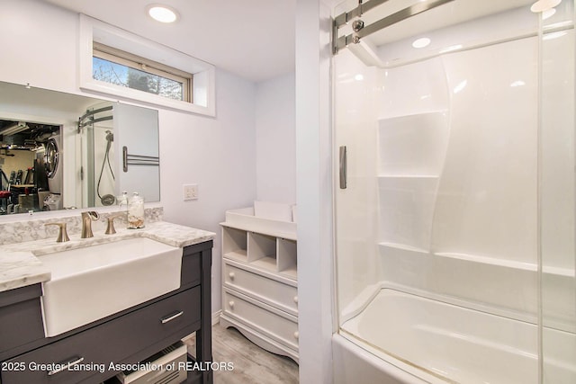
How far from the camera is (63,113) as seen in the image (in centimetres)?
135

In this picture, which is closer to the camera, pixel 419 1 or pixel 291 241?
pixel 419 1

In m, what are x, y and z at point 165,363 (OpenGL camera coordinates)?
(-0.60, -0.84, -1.21)

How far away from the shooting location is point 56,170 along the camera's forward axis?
1338 millimetres

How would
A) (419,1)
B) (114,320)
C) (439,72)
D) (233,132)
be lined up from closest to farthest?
(114,320) → (419,1) → (439,72) → (233,132)

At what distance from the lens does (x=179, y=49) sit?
1.80 meters

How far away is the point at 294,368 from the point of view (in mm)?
1656

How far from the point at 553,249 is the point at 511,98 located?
0.88 metres

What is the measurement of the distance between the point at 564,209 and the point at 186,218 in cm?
207

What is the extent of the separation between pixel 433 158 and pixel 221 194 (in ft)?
5.47

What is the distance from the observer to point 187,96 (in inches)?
83.6

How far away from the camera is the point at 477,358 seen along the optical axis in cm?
133

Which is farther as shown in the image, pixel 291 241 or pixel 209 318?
pixel 291 241

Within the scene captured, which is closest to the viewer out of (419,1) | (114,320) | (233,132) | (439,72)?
(114,320)

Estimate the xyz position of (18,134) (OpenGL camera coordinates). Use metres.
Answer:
(-1.34, 0.29, -1.23)

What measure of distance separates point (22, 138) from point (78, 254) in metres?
0.65

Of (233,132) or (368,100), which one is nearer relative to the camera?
(368,100)

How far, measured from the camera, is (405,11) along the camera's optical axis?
108 centimetres

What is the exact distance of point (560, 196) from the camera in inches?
33.1

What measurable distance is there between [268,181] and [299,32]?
1.43 metres

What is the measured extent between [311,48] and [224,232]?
5.04 ft

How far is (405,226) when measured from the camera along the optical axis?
1.68 m

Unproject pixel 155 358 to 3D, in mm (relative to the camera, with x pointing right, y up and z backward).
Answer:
(-668, -838, -1239)
